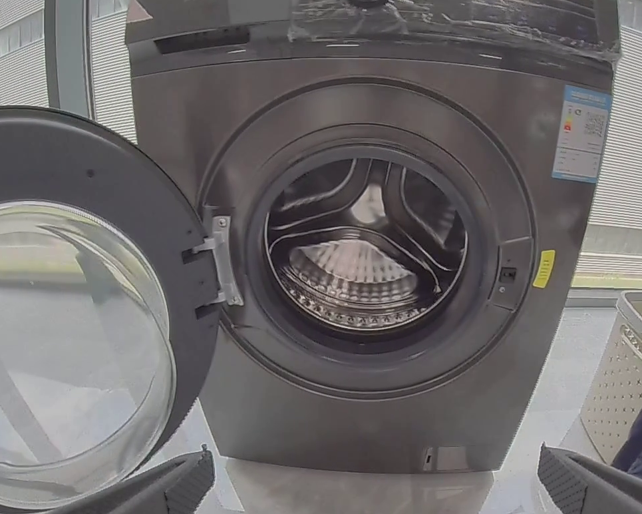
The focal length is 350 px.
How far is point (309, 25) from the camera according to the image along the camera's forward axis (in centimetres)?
33.5

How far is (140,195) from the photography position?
35.2 cm

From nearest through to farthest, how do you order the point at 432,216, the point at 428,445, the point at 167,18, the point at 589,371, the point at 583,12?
the point at 583,12
the point at 167,18
the point at 428,445
the point at 432,216
the point at 589,371

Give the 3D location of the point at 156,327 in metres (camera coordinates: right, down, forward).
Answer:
(-0.161, 0.066, 0.319)

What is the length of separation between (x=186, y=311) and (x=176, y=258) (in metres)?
0.07

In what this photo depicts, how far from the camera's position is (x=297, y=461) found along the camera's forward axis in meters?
0.63

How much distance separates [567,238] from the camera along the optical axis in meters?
0.38

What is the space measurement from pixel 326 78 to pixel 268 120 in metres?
0.08

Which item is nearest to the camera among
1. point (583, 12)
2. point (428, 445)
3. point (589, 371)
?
point (583, 12)

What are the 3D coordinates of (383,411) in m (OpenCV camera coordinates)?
(0.101, 0.260, 0.539)

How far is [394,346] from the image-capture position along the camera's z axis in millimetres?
510

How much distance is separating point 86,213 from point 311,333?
0.35 m

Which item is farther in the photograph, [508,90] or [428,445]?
[428,445]

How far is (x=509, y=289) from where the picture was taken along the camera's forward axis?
0.43m

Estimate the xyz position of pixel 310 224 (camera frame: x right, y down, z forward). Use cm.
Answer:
(-2.3, -7.1, 74.9)

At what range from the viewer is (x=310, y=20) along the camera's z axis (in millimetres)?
331

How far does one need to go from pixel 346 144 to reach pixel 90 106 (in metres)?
1.29

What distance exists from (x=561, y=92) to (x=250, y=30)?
35.4cm

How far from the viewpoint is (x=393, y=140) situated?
15.10 inches

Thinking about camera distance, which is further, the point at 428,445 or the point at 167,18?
the point at 428,445

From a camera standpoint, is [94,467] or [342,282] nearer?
[94,467]

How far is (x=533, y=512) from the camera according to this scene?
0.49 metres

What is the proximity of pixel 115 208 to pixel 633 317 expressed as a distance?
2.811ft
